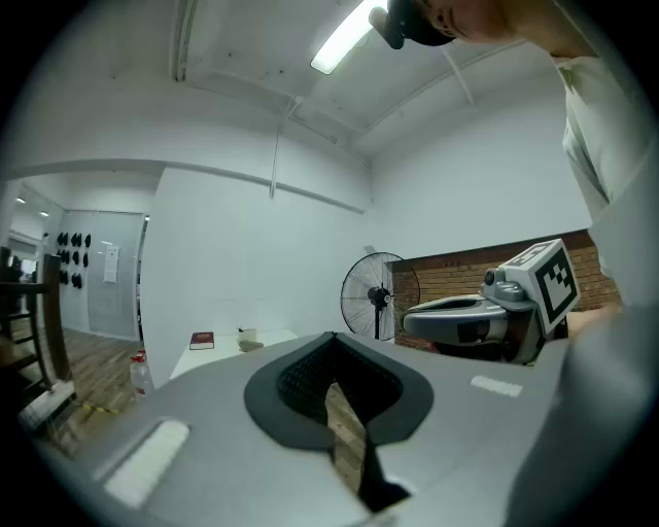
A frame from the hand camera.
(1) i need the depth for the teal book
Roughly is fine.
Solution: I can't tell, because I don't see any teal book.
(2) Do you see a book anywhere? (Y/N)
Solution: Y
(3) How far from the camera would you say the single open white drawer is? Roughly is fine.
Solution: I can't see the single open white drawer here.
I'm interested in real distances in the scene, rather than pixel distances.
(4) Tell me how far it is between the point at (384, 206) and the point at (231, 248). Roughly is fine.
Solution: 177 cm
